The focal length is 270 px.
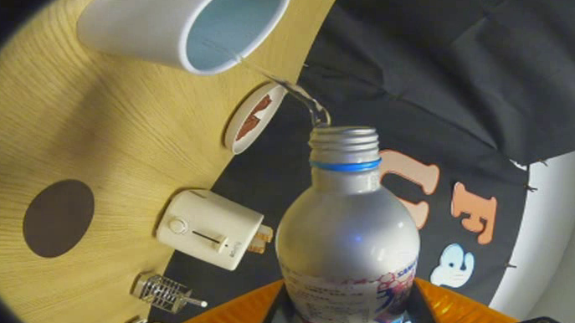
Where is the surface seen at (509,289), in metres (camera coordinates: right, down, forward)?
(1.102, 0.742, 0.903)

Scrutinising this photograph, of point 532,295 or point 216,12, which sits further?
point 532,295

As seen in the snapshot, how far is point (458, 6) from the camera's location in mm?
528

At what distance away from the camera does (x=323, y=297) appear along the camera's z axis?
0.10 metres

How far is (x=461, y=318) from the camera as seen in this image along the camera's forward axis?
0.08 meters

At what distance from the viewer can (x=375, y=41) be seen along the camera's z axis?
77.8 centimetres

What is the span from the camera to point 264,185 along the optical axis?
850mm

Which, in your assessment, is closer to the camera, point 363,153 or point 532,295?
point 363,153

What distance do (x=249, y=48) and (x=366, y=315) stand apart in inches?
6.87

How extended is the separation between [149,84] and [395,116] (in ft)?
2.89

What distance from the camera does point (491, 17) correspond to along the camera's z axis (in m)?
0.50

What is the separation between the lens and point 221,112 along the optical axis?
465 millimetres

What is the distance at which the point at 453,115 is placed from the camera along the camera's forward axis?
0.89 metres

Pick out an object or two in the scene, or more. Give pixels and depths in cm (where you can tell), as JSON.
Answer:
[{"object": "silver bottle", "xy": [349, 242], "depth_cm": 9.5}, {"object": "cream toaster", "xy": [210, 229], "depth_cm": 48.1}, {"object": "white cup", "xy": [185, 16]}, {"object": "wooden table", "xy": [76, 125]}]

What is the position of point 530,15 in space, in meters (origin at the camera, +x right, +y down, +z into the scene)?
(0.607, -0.498, 0.408)

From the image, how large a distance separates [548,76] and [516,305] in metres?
1.37

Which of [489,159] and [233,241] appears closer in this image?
[233,241]

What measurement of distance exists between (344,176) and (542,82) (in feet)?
3.11
